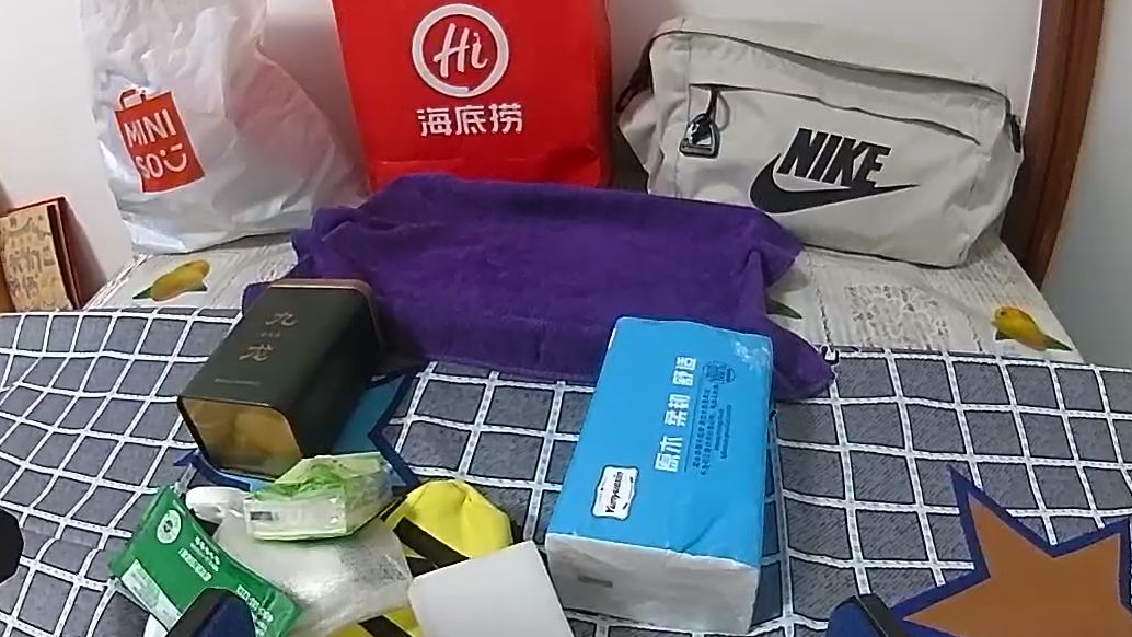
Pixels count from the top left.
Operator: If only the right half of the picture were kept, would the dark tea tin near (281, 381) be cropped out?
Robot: Yes
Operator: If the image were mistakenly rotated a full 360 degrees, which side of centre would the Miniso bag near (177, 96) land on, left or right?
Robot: Left
